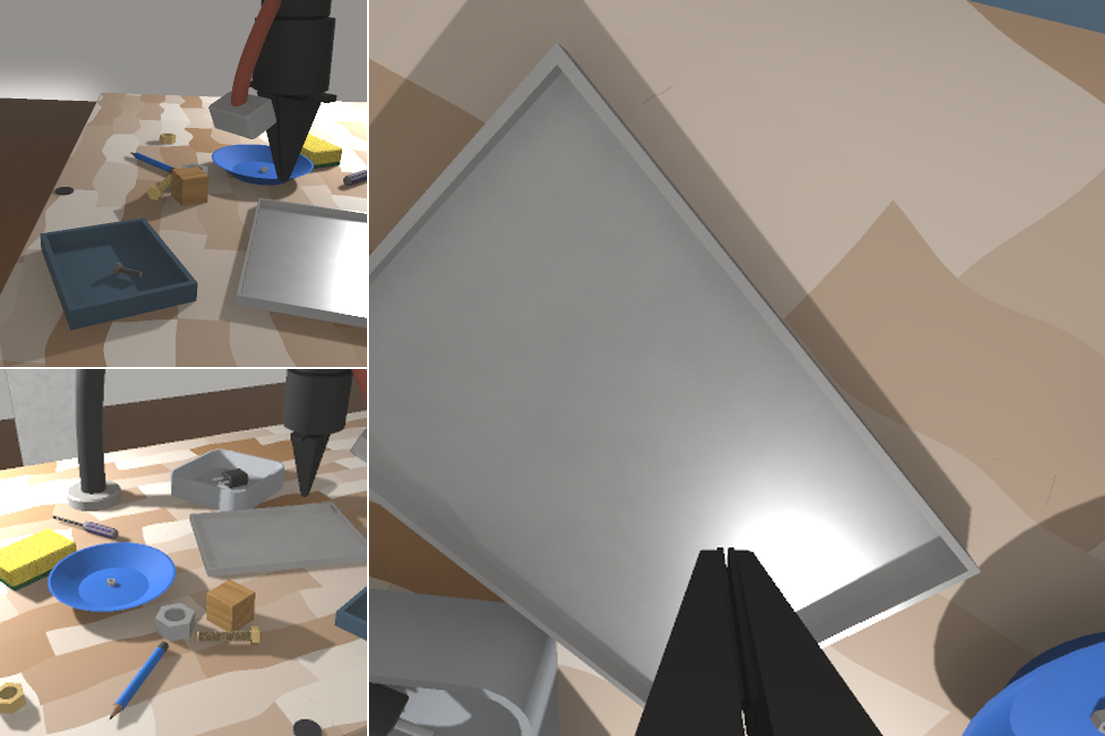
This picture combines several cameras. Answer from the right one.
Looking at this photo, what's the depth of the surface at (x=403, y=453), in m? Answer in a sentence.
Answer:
The camera is separated from the surface at (x=403, y=453) by 0.170 m.
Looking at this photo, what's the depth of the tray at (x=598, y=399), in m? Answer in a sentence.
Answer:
The camera is separated from the tray at (x=598, y=399) by 0.167 m.
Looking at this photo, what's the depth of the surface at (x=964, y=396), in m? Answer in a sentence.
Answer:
The camera is separated from the surface at (x=964, y=396) by 0.182 m.
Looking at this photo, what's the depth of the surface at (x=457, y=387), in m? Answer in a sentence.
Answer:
The camera is separated from the surface at (x=457, y=387) by 0.161 m.
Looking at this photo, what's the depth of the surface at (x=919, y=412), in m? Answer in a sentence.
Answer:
The camera is separated from the surface at (x=919, y=412) by 0.183 m.
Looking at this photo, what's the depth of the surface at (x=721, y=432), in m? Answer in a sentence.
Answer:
The camera is separated from the surface at (x=721, y=432) by 0.177 m.
